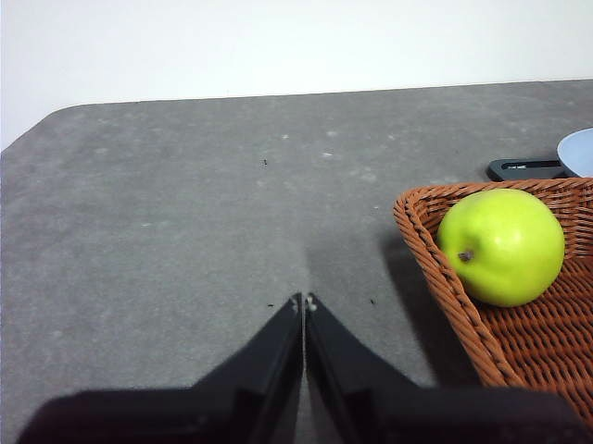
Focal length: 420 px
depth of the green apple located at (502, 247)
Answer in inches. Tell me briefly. 9.3 inches from the camera.
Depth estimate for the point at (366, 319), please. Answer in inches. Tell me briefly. 11.4 inches, roughly.
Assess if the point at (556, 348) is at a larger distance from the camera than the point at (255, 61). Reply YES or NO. NO.
